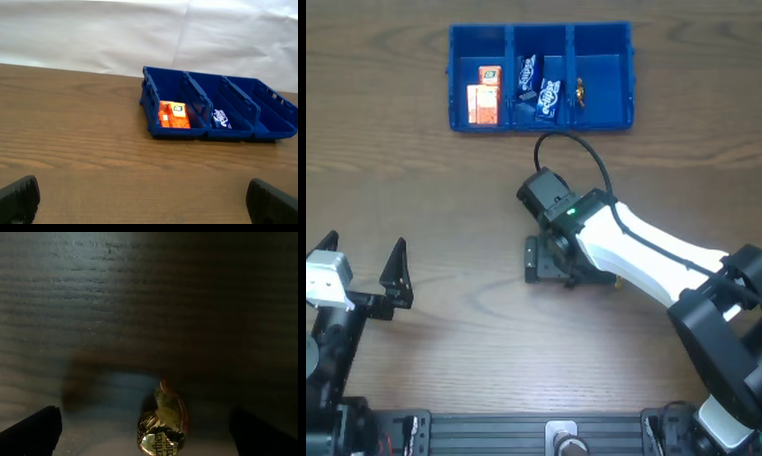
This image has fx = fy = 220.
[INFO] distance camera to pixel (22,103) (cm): 40.6
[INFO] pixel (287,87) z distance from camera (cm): 73.3
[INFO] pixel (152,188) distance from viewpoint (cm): 30.3
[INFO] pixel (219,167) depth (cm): 36.7
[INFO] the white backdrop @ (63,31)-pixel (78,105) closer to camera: pixel (78,105)
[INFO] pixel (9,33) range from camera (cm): 49.8
